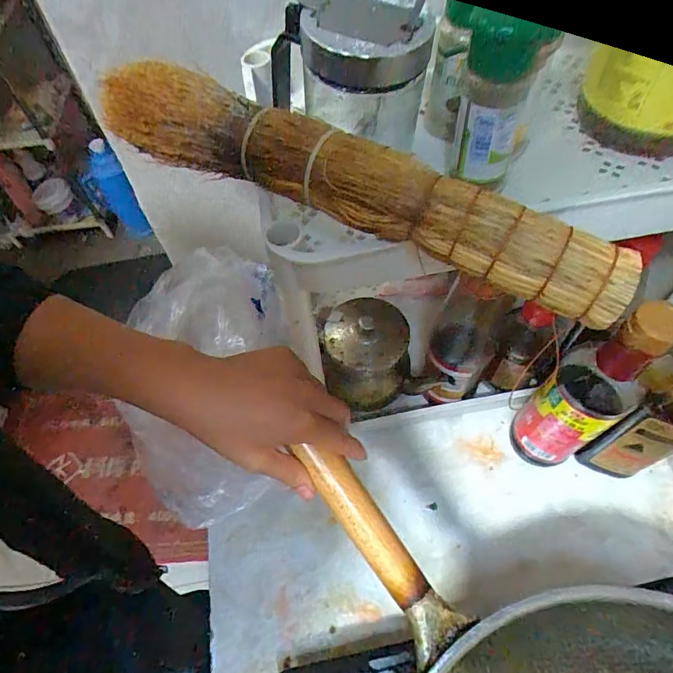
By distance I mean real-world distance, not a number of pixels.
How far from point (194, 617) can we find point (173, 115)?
41.2cm

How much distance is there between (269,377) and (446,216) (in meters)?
0.156

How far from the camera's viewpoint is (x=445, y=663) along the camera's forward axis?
0.276 m

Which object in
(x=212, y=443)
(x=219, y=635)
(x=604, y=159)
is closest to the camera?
(x=212, y=443)

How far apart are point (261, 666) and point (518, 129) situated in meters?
0.470

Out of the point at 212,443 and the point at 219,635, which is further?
the point at 219,635

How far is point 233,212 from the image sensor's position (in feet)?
1.592

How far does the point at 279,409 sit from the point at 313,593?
242mm

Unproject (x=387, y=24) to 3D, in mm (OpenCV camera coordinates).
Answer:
(27, -165, 239)

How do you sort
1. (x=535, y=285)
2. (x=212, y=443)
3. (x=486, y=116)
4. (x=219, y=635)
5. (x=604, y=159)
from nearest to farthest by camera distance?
(x=535, y=285), (x=486, y=116), (x=212, y=443), (x=604, y=159), (x=219, y=635)

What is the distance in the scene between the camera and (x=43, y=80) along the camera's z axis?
0.376 metres

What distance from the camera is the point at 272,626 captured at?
16.36 inches

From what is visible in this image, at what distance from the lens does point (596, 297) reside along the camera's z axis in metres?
0.193

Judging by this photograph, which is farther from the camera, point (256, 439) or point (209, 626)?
point (209, 626)

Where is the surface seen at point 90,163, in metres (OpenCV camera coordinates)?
(-0.235, -0.165, 0.432)

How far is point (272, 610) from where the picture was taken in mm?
423

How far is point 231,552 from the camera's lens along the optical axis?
444mm

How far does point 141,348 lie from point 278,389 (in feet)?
0.307

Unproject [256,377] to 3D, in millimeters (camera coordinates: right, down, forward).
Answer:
(-53, 27, 299)

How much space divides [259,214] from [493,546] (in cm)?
41.0

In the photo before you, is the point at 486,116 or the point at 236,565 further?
the point at 236,565

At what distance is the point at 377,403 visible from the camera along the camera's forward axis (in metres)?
0.492

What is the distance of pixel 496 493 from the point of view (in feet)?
1.540
